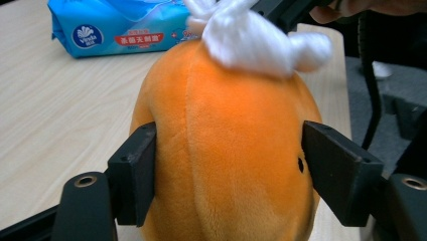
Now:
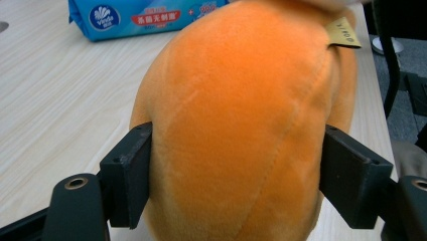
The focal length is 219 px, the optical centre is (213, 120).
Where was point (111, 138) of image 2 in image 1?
[77, 160]
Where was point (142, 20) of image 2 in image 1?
[125, 40]
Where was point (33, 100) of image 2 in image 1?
[4, 116]
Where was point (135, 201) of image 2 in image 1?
on the gripper
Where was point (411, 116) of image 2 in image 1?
[398, 140]
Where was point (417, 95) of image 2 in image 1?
[404, 120]
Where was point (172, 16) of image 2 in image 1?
[155, 38]
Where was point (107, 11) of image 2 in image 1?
[90, 31]
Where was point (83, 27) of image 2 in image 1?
[65, 44]
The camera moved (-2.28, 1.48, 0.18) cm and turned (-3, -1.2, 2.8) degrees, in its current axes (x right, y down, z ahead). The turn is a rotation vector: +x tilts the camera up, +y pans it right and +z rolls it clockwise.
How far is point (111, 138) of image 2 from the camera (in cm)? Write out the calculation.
Match in image 1: (77, 160)
Lens distortion: small
With the camera's turn undone = (77, 160) rotated by (3, 1.2, -2.8) degrees = (86, 154)
Parallax in x = 86 - 111 = -25 px
Pixels from centre = 86 - 213 = -127 px
Depth = (focal length · move right - pixels from centre · move ahead) / parallax = (219 · (-2.28) - (-127) · 0.18) / (-25) = (-499.32 - (-22.86)) / (-25) = -476.46 / (-25) = 19.1 cm
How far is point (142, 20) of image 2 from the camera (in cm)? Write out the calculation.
Match in image 1: (125, 40)
Lens distortion: small
With the camera's turn undone = (125, 40) rotated by (3, 1.2, -2.8) degrees = (124, 32)
Parallax in x = 124 - 142 = -18 px
Pixels from centre = 124 - 213 = -89 px
Depth = (focal length · move right - pixels from centre · move ahead) / parallax = (219 · (-2.28) - (-89) · 0.18) / (-18) = (-499.32 - (-16.02)) / (-18) = -483.3 / (-18) = 26.9 cm
